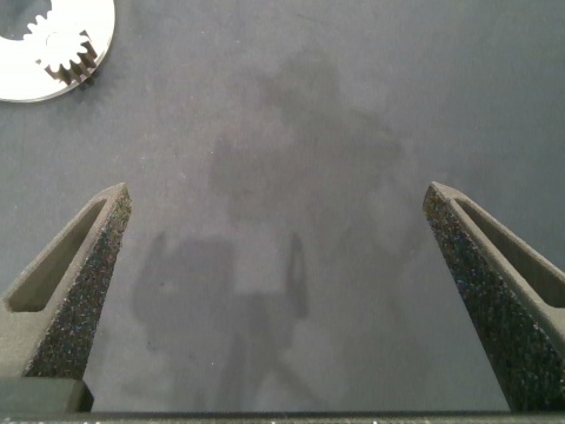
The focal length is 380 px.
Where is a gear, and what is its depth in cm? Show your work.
Pixel: (67, 57)
Opposite edges: (43, 67), (80, 27)
Span in the image = √((80 - 43)² + (67 - 27)²) = 54 px
Physical span ≈ 4.0 cm
Distance = focal length × physical span / span in the image = 380 × 4.0 / 54 = 28.1 cm
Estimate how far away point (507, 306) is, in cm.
8.4
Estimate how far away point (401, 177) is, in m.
0.312
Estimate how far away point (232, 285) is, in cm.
29.4
